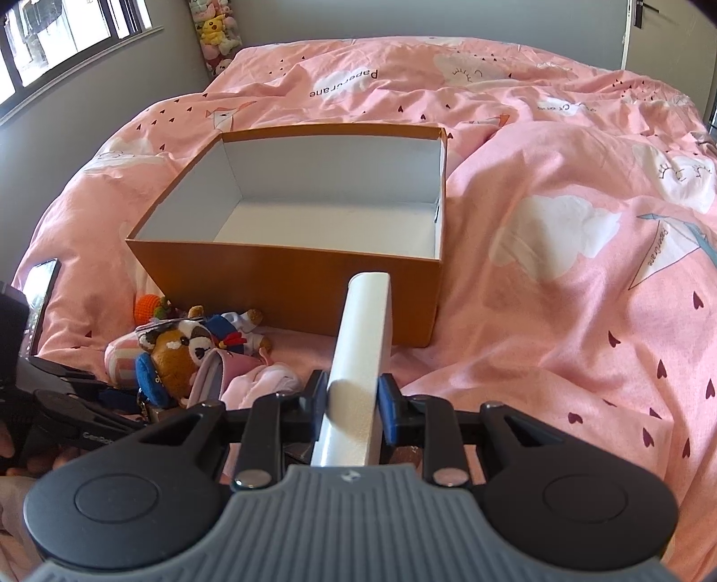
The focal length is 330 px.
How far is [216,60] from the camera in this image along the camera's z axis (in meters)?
1.622

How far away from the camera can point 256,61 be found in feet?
3.025

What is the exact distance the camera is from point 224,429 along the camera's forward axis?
83 mm

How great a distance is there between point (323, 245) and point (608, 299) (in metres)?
0.313

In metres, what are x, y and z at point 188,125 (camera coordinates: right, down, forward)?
(-0.336, -0.362, 0.563)

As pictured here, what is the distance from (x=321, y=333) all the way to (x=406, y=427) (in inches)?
9.41

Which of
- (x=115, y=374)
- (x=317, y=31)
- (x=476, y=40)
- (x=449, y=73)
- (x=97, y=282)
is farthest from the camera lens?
(x=317, y=31)

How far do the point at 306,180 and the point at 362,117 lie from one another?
0.237 metres

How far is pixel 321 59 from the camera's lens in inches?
26.95

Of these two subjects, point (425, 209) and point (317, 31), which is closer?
point (425, 209)

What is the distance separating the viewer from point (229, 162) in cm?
42.9

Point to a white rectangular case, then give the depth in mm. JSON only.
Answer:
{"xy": [362, 345], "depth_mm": 141}

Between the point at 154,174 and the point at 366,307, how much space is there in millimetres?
519

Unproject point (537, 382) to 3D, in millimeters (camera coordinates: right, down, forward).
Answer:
(129, 56, 203)

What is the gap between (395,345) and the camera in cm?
31.4

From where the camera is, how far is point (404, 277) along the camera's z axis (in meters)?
0.232

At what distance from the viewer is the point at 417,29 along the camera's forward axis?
4.652ft

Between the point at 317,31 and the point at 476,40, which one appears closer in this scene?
the point at 476,40
